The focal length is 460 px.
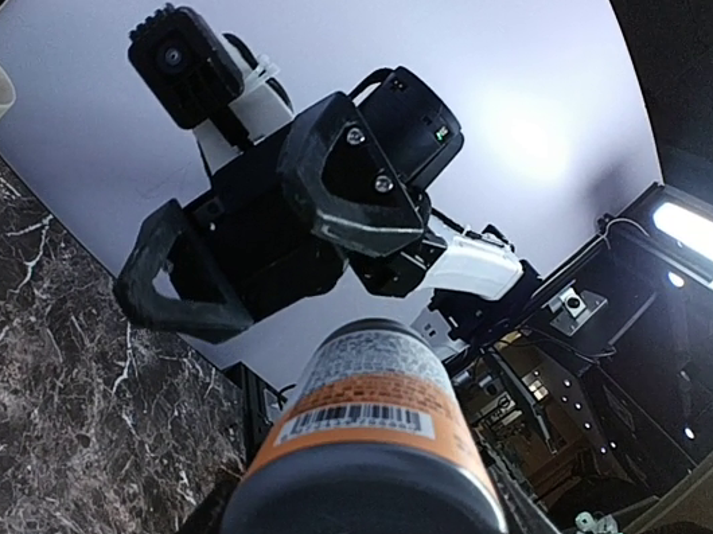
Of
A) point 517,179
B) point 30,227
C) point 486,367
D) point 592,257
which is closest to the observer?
point 30,227

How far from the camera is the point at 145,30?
0.167 m

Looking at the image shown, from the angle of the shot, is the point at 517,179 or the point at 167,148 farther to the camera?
the point at 517,179

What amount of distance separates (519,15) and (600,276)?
0.551 meters

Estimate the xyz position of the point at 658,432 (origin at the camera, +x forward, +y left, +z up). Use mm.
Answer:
(4318, -3478, -1926)

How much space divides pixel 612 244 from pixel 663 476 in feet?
16.689

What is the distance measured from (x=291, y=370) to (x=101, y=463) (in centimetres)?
48.7

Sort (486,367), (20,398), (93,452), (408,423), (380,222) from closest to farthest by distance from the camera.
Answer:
(408,423) < (380,222) < (20,398) < (93,452) < (486,367)

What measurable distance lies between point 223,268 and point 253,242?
0.061ft

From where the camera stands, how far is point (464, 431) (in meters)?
0.088

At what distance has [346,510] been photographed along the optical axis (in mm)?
65

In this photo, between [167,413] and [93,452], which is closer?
[93,452]

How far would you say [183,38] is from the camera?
0.172m

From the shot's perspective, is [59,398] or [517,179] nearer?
[59,398]

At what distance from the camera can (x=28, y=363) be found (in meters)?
0.361

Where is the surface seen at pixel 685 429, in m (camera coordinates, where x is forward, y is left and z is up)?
(3.782, -3.433, -1.721)

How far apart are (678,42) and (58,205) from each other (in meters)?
3.231

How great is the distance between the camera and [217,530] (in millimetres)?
75

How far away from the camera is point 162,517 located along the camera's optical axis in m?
0.387

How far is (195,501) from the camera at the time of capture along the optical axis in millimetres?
449

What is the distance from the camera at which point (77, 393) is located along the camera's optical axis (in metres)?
0.401

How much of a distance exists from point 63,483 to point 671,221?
927 millimetres

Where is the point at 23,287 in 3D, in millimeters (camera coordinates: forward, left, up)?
(415, 364, -24)
